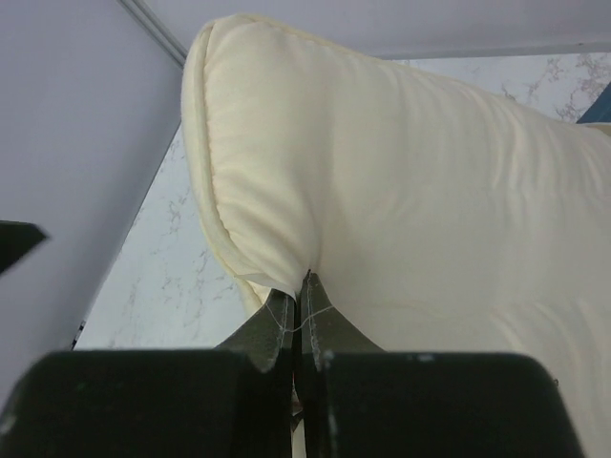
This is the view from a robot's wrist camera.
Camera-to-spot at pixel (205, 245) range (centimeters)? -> 67.9 cm
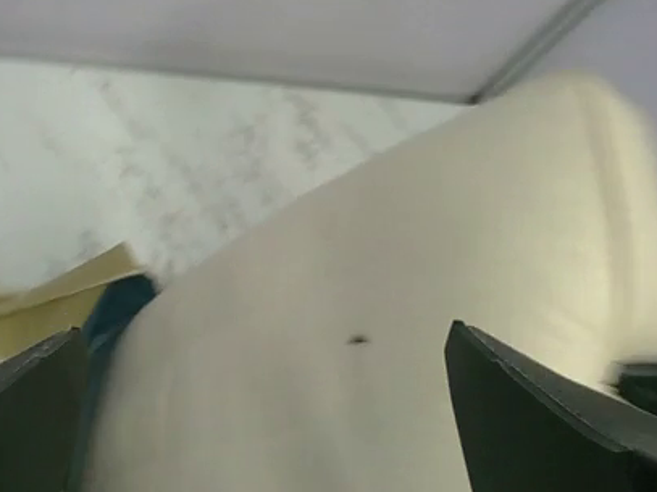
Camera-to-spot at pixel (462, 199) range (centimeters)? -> 27.5 cm
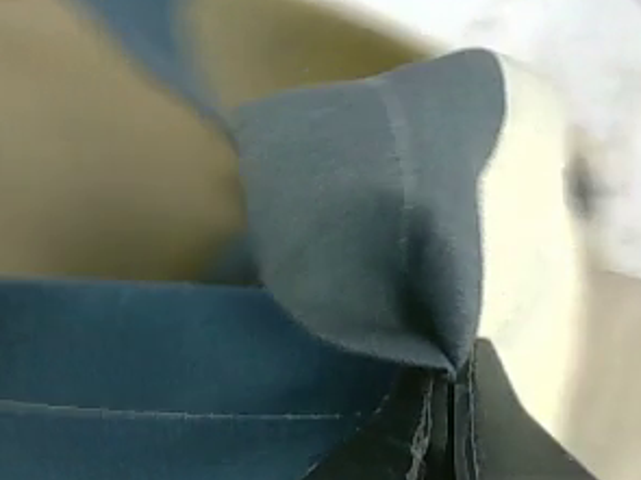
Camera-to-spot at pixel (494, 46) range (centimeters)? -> 52.1 cm
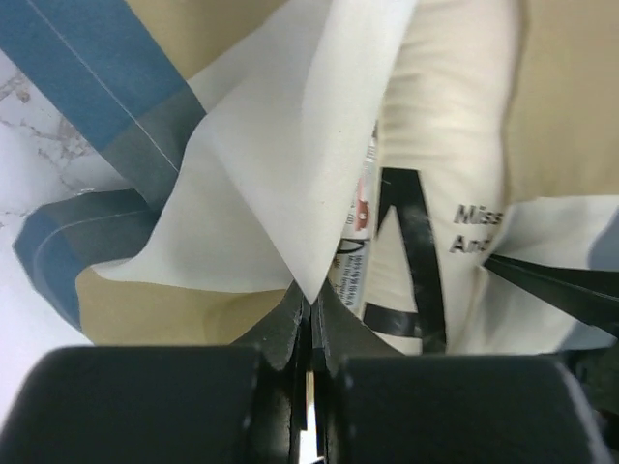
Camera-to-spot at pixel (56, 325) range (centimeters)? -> 21.9 cm
